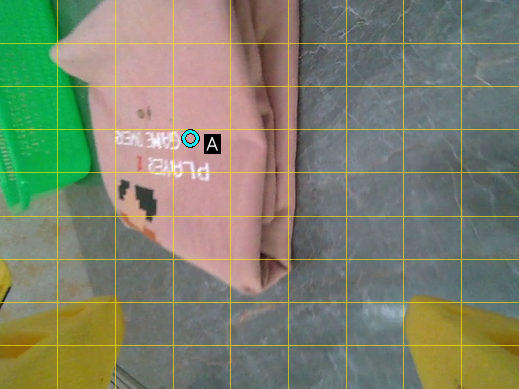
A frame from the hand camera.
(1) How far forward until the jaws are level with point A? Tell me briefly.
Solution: About 5.4 inches, forward only.
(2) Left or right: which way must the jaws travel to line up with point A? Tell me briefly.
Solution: For point A, it's left.
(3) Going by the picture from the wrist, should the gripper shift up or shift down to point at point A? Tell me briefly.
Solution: Up, in the camera frame.
